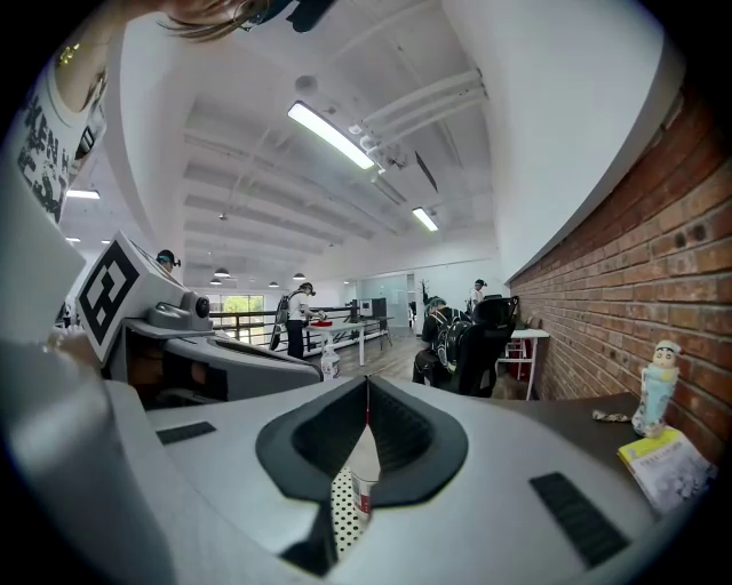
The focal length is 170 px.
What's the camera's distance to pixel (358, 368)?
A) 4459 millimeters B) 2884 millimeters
B)

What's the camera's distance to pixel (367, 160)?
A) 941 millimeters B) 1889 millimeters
B)

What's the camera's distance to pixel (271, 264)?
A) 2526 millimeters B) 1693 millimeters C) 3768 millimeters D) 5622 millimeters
D)

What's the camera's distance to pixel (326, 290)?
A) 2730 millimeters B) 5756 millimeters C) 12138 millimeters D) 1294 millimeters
B)

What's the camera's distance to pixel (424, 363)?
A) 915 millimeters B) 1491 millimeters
B)

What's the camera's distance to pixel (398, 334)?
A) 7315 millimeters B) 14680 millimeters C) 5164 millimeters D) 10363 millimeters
C)

